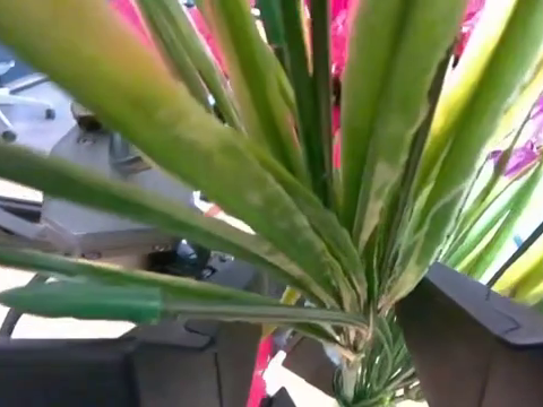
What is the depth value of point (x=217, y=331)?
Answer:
2.4 inches
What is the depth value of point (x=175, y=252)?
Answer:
8.3 inches
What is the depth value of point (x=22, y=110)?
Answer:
103.9 inches
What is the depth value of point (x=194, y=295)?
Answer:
2.8 inches
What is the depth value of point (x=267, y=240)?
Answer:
3.2 inches
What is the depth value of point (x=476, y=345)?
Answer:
2.5 inches
